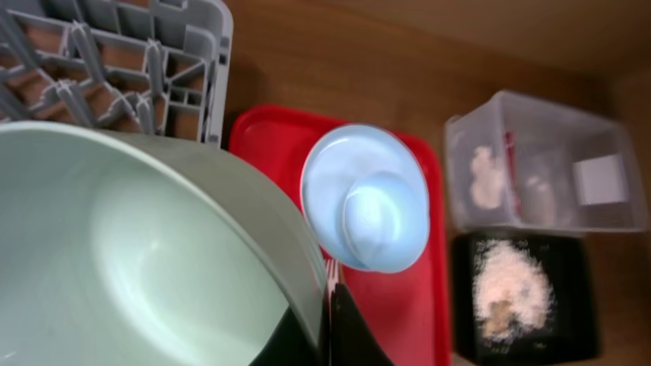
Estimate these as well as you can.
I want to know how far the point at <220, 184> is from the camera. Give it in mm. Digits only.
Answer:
71
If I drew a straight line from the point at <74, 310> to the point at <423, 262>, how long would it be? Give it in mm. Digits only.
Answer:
405
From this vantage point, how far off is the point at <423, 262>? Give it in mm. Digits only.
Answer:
448
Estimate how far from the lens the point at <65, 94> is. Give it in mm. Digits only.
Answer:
285
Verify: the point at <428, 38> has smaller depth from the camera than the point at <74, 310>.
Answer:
nope
